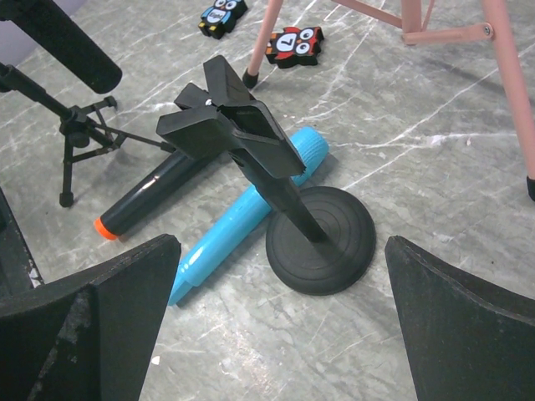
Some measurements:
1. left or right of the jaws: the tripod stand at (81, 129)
left
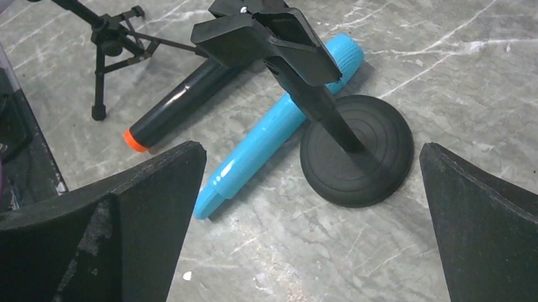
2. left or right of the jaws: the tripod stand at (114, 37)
left
